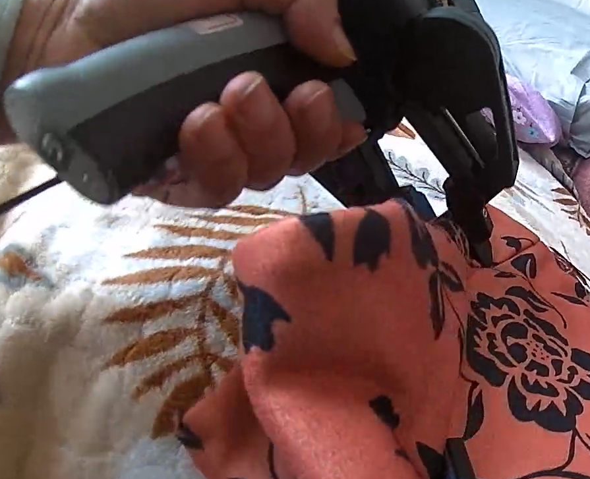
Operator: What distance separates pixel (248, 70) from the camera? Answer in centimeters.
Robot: approximately 10.9 centimeters
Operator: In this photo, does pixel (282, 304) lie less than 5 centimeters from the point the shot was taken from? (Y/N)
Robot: N
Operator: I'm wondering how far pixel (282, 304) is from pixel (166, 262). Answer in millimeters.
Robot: approximately 109 millimeters
